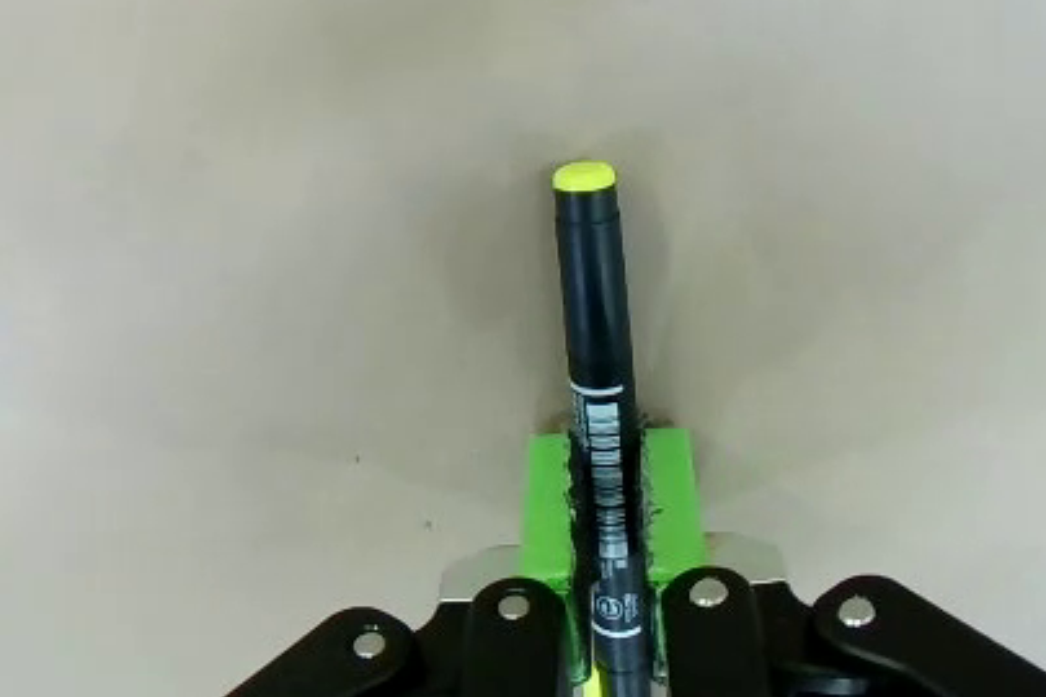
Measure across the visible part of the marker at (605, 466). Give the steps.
True size: about 1.0 cm
Edges: (575, 468), (640, 465)
Size in the image = sqrt((640 - 575)^2 + (468 - 465)^2) = 65 px
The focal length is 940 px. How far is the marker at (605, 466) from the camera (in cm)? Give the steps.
Depth = focal length * true size / size in the image = 940 * 1.0 / 65 = 14.5 cm
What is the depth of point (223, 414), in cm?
16.2
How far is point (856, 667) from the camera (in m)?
0.091
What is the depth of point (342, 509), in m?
0.168
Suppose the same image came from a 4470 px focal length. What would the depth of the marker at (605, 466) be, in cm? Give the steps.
Depth = focal length * true size / size in the image = 4470 * 1.0 / 65 = 68.8 cm
